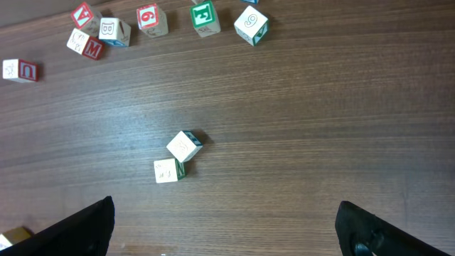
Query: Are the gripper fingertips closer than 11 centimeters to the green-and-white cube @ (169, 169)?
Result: Nope.
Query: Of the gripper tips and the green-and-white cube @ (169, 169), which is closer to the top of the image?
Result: The green-and-white cube @ (169, 169).
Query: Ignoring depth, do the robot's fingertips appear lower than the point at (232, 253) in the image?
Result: Nope.
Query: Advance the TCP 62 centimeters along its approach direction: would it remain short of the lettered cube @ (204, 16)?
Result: Nope.
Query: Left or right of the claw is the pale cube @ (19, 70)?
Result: Left.
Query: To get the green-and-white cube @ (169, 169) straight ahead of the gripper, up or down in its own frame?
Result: Down.
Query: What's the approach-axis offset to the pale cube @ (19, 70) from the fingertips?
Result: About 28.4 centimeters.
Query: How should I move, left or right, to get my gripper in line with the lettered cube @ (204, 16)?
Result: Left.
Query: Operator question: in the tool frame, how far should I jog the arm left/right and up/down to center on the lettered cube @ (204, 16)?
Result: Left 2.8 centimeters, then up 7.8 centimeters.
